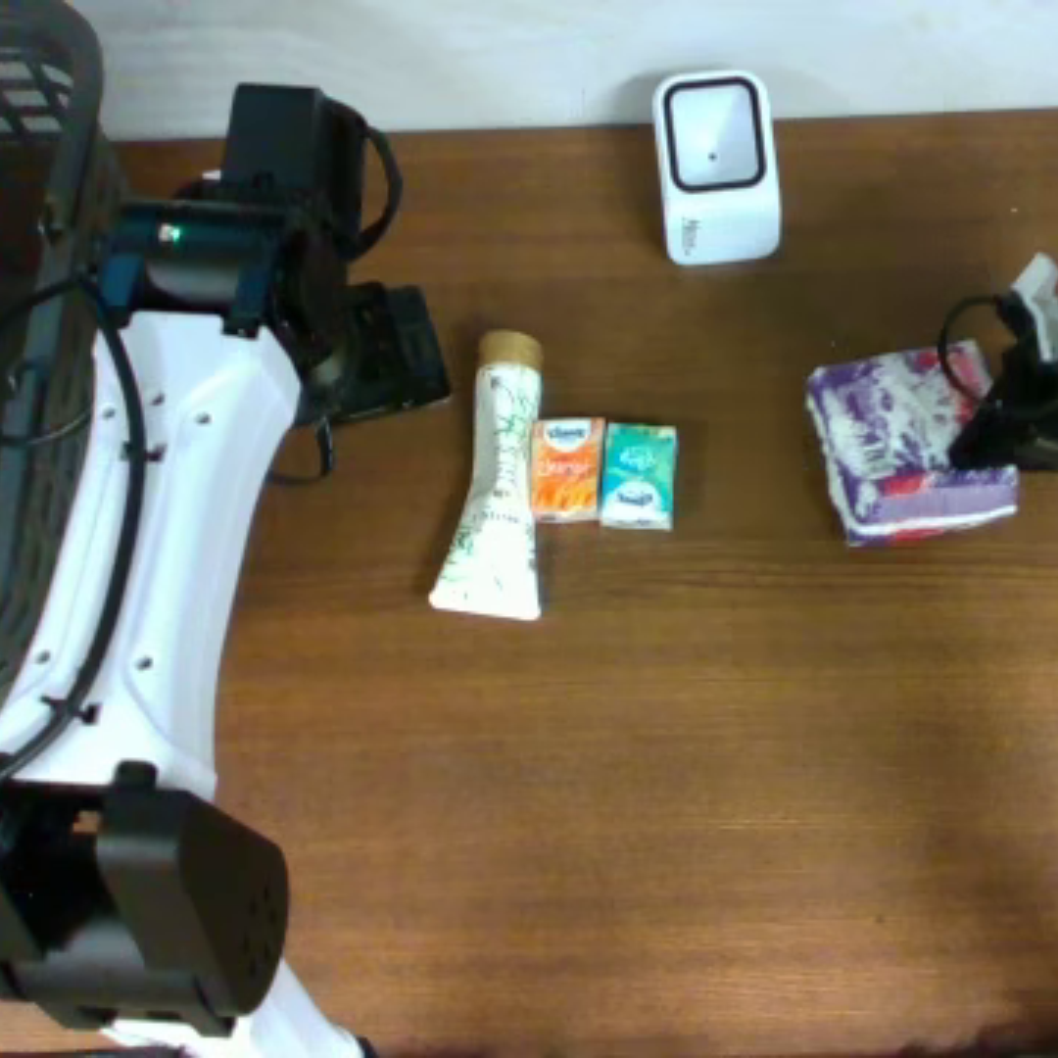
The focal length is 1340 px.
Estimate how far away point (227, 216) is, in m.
0.519
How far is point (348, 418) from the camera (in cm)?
70.0
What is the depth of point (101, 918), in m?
0.468
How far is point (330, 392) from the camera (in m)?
0.657
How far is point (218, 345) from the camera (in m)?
0.494
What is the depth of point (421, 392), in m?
0.723
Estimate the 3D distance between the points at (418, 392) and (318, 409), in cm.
6.1
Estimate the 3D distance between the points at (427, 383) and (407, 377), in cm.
2.3
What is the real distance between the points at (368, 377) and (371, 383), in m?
0.003
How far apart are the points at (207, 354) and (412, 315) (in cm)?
24.7
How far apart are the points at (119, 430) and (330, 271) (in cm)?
11.3
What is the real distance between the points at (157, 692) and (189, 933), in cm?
8.0
